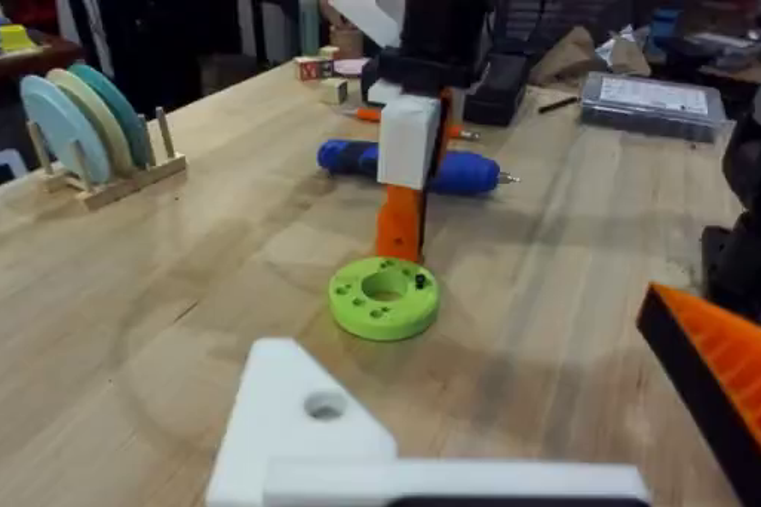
1. Ignore everything else; how wide is the lime-green disc?
A: 0.039m B: 0.389m C: 0.181m D: 0.084m
D
2. closer one? the lime-green disc / the screwdriver seen at (469, 177)
A: the lime-green disc B: the screwdriver
A
